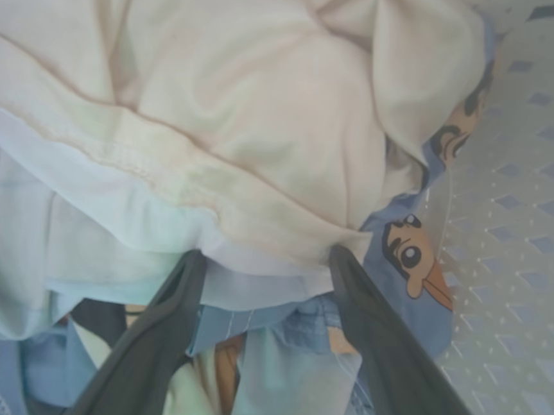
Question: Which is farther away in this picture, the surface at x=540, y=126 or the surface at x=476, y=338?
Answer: The surface at x=476, y=338

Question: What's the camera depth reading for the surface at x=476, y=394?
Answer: 17.2 cm

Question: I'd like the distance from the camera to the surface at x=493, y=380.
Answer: 16.9 cm

